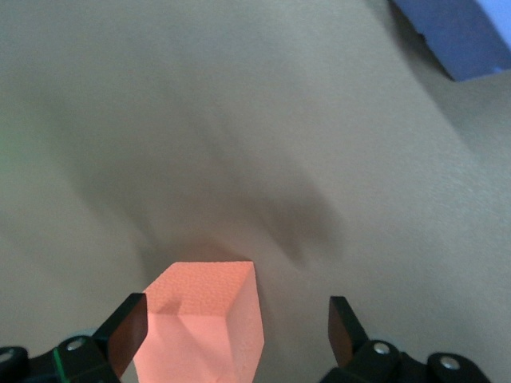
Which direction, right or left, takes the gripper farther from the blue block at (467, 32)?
Left.
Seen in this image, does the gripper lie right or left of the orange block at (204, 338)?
Right.
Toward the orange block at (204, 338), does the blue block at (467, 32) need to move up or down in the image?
Down.
